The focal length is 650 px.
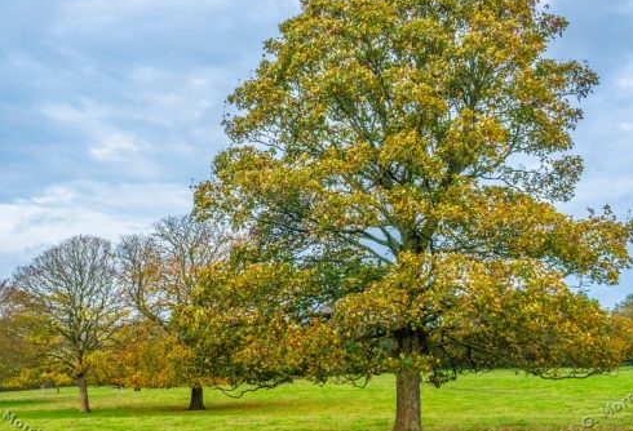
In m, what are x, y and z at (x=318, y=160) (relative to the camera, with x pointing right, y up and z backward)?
(0.06, 1.91, -22.56)

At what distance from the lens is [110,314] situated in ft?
172

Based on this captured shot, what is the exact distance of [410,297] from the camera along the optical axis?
19306mm

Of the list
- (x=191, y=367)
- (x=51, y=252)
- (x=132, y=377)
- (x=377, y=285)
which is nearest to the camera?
(x=377, y=285)

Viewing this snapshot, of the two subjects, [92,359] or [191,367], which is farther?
[92,359]

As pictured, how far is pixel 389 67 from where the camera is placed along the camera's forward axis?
77.0 ft

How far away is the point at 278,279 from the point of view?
21316 mm

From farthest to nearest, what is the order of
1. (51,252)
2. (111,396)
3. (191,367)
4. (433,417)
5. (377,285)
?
(111,396) > (51,252) > (433,417) > (191,367) > (377,285)

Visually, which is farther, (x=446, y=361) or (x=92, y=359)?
(x=92, y=359)

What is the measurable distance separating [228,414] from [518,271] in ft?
97.3

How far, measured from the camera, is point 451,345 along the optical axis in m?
23.8

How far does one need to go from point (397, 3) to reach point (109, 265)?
126ft

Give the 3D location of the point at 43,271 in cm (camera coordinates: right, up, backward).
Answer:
(-2275, -468, -5370)

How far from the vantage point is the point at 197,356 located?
2243cm

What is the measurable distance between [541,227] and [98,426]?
91.0ft

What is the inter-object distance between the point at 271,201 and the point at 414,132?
5.49 metres

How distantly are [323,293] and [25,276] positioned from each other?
40.5 metres

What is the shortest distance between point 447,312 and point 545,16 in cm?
1357

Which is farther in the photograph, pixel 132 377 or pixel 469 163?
pixel 132 377

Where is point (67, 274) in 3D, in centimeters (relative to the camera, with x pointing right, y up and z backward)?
(-2050, -484, -5322)

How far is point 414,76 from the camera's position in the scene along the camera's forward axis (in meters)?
21.9

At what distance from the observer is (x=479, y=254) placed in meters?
21.7

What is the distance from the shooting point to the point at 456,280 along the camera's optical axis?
18.7 meters
